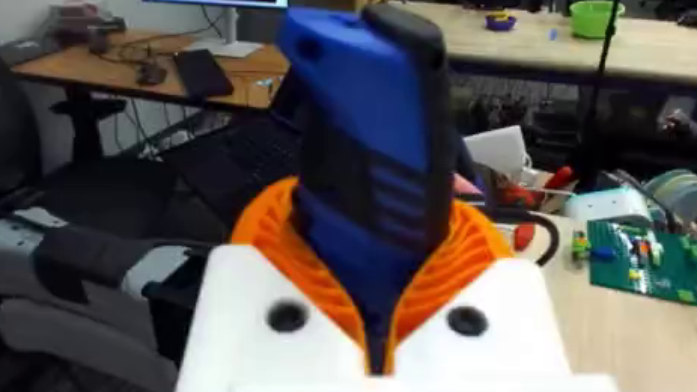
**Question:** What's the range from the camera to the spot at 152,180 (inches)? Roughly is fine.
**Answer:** Around 70 inches

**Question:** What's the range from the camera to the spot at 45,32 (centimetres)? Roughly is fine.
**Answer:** Around 213 centimetres

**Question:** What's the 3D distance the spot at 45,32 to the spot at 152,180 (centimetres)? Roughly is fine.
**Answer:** Around 87 centimetres

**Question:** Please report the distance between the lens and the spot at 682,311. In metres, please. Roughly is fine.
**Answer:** Around 0.68 metres

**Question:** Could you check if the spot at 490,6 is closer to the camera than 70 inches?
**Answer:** No

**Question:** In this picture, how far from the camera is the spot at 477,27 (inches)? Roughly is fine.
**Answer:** Around 97 inches

